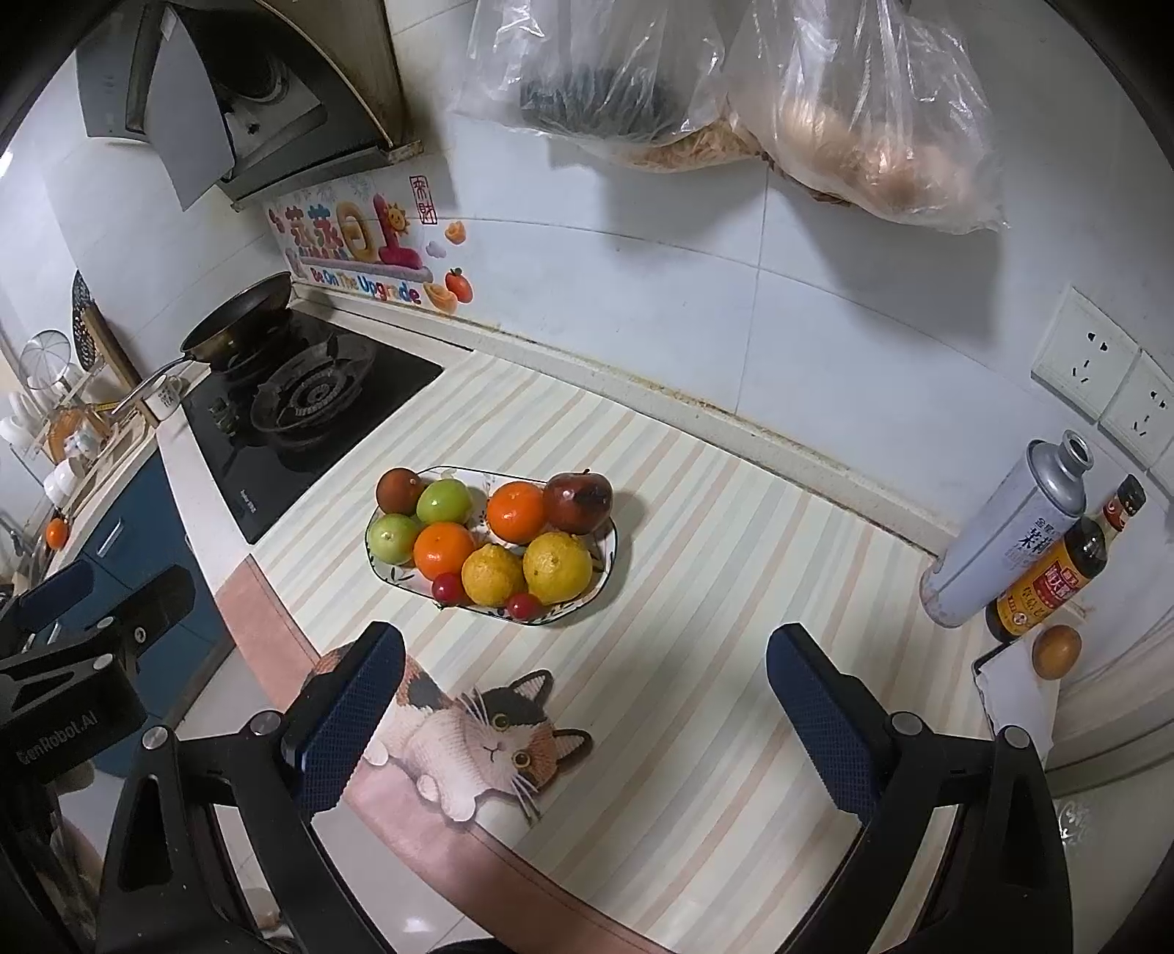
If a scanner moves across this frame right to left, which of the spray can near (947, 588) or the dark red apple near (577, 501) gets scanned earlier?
The spray can
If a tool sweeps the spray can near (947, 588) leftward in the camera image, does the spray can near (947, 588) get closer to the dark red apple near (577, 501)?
Yes
